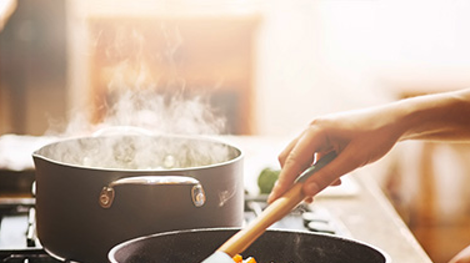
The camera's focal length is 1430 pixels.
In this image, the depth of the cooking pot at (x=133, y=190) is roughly 162 centimetres.
